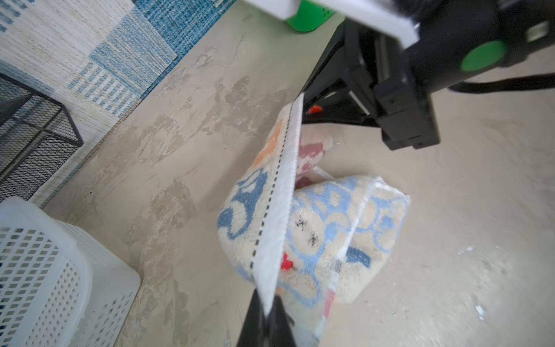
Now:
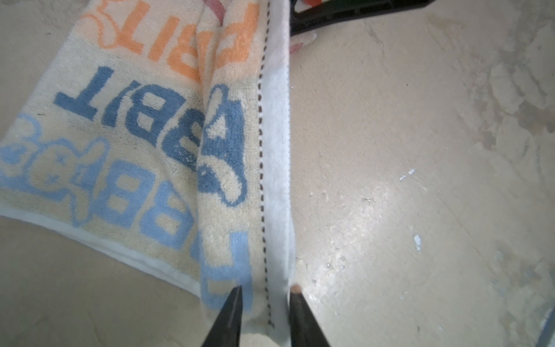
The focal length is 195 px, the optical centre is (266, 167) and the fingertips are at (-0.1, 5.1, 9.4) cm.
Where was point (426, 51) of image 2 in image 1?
[481, 148]
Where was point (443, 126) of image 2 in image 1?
[503, 212]
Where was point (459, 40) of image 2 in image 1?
[518, 137]
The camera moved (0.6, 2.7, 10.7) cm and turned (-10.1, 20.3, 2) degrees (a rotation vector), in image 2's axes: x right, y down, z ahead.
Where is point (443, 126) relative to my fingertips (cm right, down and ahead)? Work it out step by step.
In image 1: (503, 212)
Lens distortion: small
Corrected for the turn = (503, 212) rotated by (10.1, -20.3, -2) degrees = (378, 165)
Parallax in x = 378 - 443 = -65 px
Pixels from centre = 378 - 266 = 112 px
Depth = (focal length * move right - pixels from centre * move ahead) / parallax = (195 * 0.6 - 112 * 10.7) / (-65) = (117 - 1198.4) / (-65) = -1081.4 / (-65) = 16.6 cm
Right of the camera: about 15.2 cm
Down from the camera: about -3.3 cm
Offset = (right, down, depth) - fingertips = (15.2, -3.3, 16.6) - (-0.1, 5.1, 9.4) = (15.3, -8.4, 7.2) cm
Between the fingers? no
